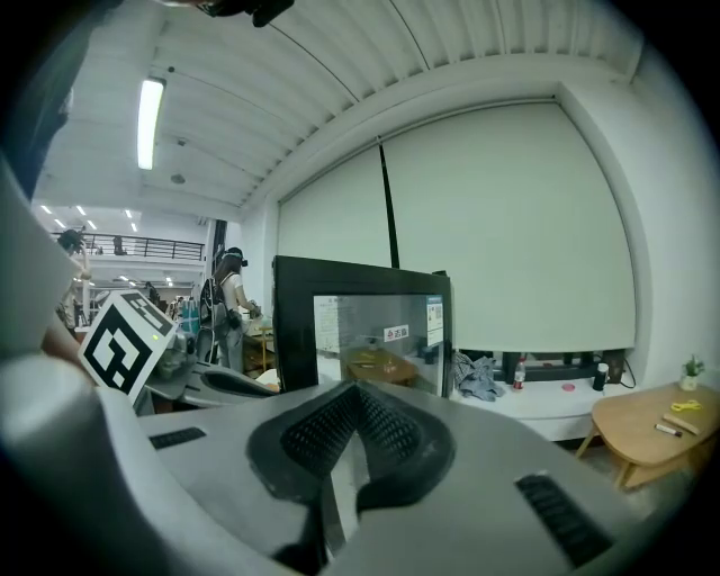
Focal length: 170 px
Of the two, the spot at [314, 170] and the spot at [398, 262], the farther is the spot at [314, 170].
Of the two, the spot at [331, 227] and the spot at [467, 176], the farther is the spot at [331, 227].
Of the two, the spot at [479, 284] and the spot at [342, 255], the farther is the spot at [342, 255].
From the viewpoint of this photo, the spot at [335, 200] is 1.7 metres away.
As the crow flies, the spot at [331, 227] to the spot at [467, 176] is 1.3 metres.
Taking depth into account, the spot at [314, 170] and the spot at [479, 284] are 2.1 metres apart.
